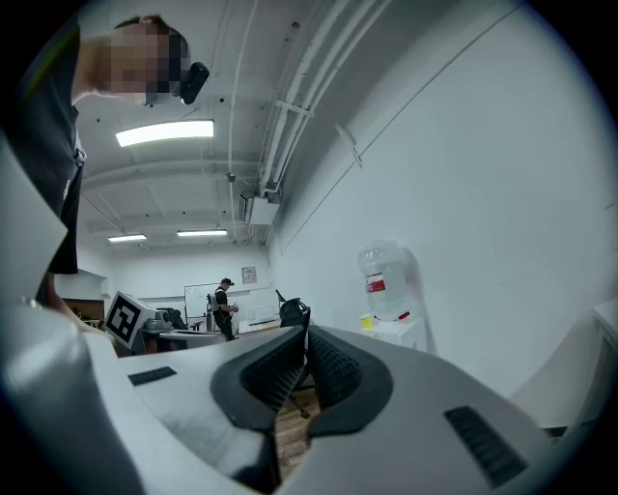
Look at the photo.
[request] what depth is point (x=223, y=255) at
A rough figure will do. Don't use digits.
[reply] Four hundred thirty-three centimetres.
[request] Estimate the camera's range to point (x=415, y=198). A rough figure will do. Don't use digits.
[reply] Seventy-four centimetres.
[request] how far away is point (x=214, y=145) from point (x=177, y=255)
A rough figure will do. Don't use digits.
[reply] Three hundred seventy-one centimetres.
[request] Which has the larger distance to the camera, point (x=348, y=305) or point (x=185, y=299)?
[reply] Point (x=185, y=299).
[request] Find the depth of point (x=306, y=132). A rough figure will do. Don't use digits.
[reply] One hundred eighty-four centimetres.
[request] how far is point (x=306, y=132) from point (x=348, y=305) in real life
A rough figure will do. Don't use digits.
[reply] Two hundred forty-three centimetres.
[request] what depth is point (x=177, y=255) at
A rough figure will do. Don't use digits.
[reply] Three hundred sixty-seven centimetres.
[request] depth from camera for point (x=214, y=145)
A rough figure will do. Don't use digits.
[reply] One hundred eighty-two centimetres.
